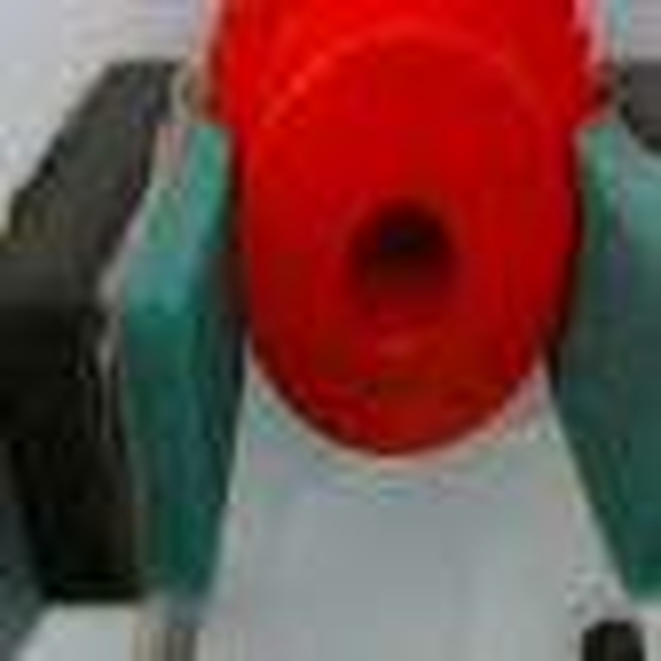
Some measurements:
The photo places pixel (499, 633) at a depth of 29.3 cm.
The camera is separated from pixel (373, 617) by 29.0 cm.
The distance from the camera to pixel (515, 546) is 27.0 cm.
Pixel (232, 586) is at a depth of 28.7 cm.
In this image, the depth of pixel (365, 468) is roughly 25.9 cm.
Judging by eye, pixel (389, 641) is 29.7 cm from the camera.
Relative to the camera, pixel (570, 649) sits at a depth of 29.9 cm.
